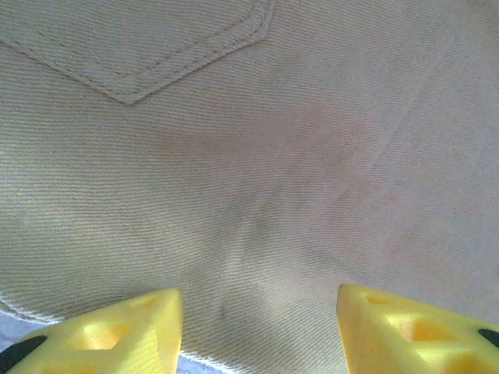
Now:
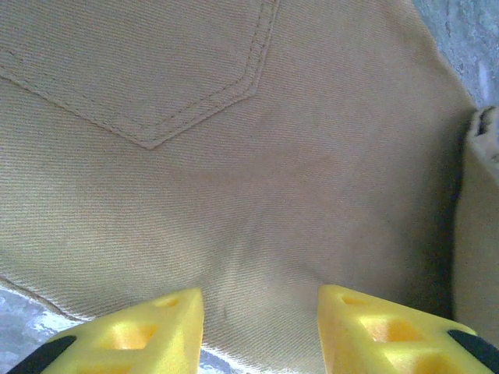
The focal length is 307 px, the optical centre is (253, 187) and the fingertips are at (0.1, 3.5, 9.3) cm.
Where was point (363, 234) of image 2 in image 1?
[402, 218]
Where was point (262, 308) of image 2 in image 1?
[273, 304]
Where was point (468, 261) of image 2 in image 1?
out of view
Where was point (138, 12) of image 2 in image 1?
out of view
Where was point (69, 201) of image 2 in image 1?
[25, 169]
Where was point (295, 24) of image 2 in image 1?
out of view
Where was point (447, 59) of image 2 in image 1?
out of view
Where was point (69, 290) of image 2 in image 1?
[21, 281]
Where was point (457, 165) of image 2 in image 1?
out of view
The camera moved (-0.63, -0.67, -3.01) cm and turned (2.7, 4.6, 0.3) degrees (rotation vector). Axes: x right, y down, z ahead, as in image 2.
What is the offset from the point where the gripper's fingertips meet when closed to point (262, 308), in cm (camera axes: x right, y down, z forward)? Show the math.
In image 1: (273, 304)
Lens distortion: small
Without the rotation = (273, 304) rotated by (-2.7, -4.6, -0.3) degrees = (249, 321)
Shift in x = 249 - 262 = -13 px
Pixels from centre = 249 - 253 = -4 px
Depth = (focal length · move right - pixels from centre · move ahead) / shift = (307 · (-0.63) - (-4) · (-3.01)) / (-13) = (-193.41 - 12.04) / (-13) = -205.45 / (-13) = 15.8 cm
Right of the camera = (x - centre x) · depth / focal length = (262 - 253) · 15.8 / 307 = 0.5 cm
Down from the camera = (y - centre y) · depth / focal length = (308 - 187) · 15.8 / 307 = 6.2 cm
Offset = (right, down, depth) - fingertips = (0.5, 6.2, 15.8) - (0.1, 3.5, 9.3) = (0.4, 2.7, 6.5) cm
Between the fingers? no
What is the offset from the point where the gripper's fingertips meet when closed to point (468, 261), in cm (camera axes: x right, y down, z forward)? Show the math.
In image 1: out of view, so can't triangulate
Depth ≈ 17.5 cm
Right of the camera ≈ 12.5 cm
Down from the camera ≈ 4.3 cm
Offset = (right, down, depth) - fingertips = (12.5, 4.3, 17.5) - (0.1, 3.5, 9.3) = (12.4, 0.8, 8.2) cm
Between the fingers? no
